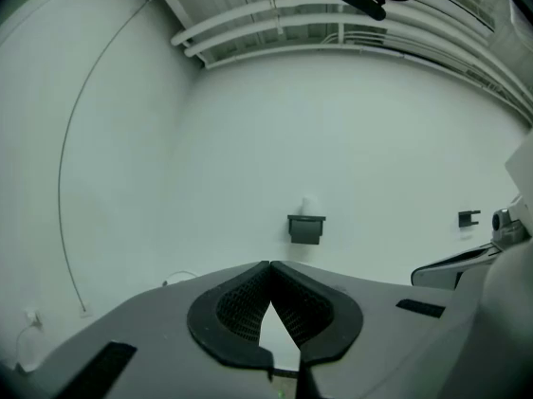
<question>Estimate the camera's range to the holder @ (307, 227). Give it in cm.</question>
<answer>about 62 centimeters</answer>
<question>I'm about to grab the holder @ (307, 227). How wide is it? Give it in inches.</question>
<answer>about 6 inches</answer>
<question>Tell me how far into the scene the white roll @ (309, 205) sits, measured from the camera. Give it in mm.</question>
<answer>about 680 millimeters</answer>
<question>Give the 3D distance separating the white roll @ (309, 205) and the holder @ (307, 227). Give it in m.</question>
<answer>about 0.12 meters</answer>
